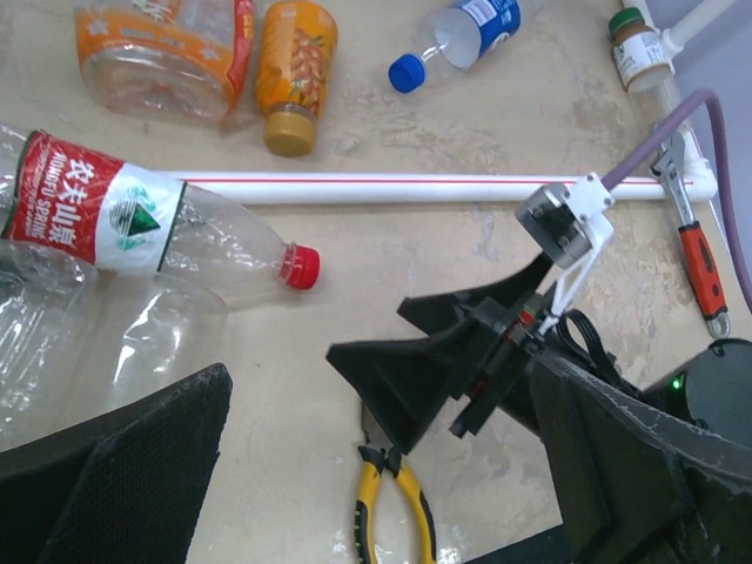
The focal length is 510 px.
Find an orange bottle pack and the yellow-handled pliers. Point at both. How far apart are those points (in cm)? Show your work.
Orange bottle pack: pixel (300, 24), depth: about 39.3 cm
Yellow-handled pliers: pixel (382, 458), depth: about 37.0 cm
Difference across the image: about 33.6 cm
Depth difference = 39.3 - 37.0 = 2.3 cm
Total distance = sqrt(difference across the image^2 + depth difference^2) = sqrt(33.6^2 + 2.3^2) = 33.7 cm
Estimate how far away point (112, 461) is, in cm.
8.5
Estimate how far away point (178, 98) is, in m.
0.370
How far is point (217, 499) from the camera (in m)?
0.332
